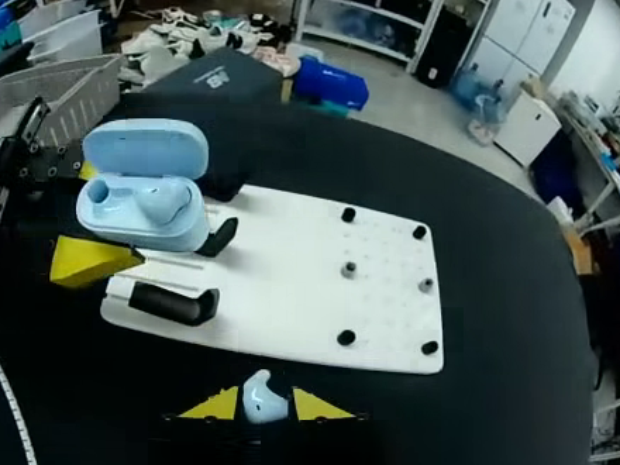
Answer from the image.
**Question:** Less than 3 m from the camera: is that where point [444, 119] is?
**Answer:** yes

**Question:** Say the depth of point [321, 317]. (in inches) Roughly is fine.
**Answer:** Maybe 9 in.

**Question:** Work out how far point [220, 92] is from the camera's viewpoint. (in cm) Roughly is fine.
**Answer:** Around 62 cm.

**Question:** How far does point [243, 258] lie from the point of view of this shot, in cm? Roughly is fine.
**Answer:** Its depth is about 24 cm.

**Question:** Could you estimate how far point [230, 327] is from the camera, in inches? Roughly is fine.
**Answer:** The depth is 8 in.

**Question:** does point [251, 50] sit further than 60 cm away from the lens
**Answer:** yes

